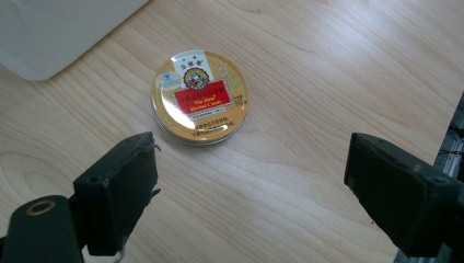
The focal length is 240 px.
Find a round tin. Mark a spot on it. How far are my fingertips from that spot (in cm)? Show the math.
Where the fingertips would meet: at (250, 145), depth ≈ 11.2 cm
Round tin: at (198, 87), depth ≈ 16.8 cm
Ahead = object depth - fingertip depth = 16.8 - 11.2 = 5.6 cm
Right of the fingertips ≈ -3.2 cm
Down from the fingertips ≈ -3.8 cm
Distance = √(ahead² + right² + down²) = √(5.6² + (-3.2)² + (-3.8)²) = 7.5 cm
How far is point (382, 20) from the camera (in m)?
0.252
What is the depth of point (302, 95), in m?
0.208
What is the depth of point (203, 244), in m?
0.162
